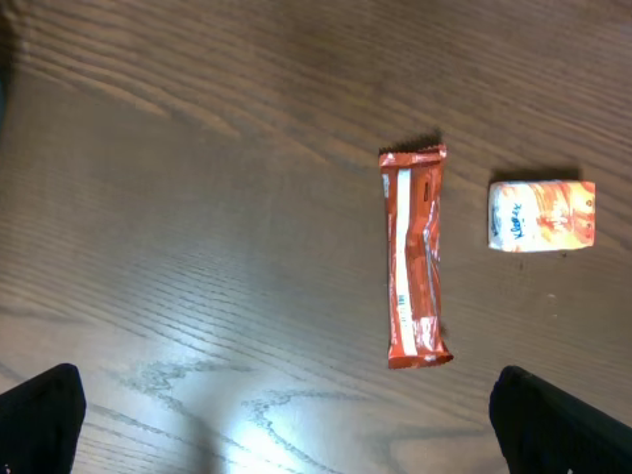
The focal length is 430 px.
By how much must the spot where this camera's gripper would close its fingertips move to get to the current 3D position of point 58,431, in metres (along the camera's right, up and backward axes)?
(-0.044, -0.006, 0.012)

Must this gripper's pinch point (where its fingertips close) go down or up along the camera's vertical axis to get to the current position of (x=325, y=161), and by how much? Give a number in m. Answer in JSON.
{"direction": "up", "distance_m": 0.096}

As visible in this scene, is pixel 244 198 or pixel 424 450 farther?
pixel 424 450

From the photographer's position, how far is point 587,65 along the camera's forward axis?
36.7 cm

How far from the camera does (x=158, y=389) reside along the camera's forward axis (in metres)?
0.355

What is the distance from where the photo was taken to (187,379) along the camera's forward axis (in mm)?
357

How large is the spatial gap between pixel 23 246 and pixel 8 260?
0.017m

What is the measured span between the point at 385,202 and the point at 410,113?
0.075 metres

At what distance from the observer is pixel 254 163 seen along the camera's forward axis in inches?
13.69

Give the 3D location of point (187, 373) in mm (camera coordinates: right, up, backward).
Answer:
(-110, -116, -356)

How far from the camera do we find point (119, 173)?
13.30 inches

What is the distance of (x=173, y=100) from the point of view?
1.106ft

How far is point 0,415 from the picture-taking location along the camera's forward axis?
6.6cm

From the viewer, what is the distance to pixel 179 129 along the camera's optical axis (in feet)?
1.114

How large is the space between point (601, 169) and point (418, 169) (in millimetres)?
161

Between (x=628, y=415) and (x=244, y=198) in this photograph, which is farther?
(x=628, y=415)

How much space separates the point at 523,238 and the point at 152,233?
0.971 ft

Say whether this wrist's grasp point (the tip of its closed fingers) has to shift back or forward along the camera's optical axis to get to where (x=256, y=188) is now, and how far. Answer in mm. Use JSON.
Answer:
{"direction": "forward", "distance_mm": 254}

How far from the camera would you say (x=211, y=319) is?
13.96 inches

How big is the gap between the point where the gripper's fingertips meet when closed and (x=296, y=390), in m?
0.289

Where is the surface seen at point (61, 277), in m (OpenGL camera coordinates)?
(-0.212, -0.033, -0.340)

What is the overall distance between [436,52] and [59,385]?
359mm

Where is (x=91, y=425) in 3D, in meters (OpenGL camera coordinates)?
(-0.193, -0.163, -0.352)

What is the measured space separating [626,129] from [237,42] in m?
0.331
